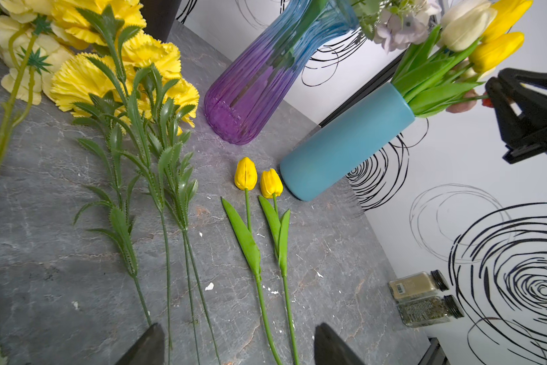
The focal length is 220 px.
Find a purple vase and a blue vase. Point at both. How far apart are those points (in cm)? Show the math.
Purple vase: pixel (246, 94), depth ~ 32.7 cm
Blue vase: pixel (370, 123), depth ~ 34.3 cm
Gap across the image ~ 19.4 cm
Depth gap = 34.3 - 32.7 = 1.6 cm
Distance = sqrt(gap across the image**2 + depth gap**2) = sqrt(19.4**2 + 1.6**2) = 19.5 cm
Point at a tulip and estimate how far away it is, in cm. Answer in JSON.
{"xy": [507, 18], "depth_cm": 25.2}
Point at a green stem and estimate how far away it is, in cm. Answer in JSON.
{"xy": [261, 301], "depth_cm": 25.8}
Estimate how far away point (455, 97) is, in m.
0.311
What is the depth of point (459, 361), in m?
0.568
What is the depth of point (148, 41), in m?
0.204
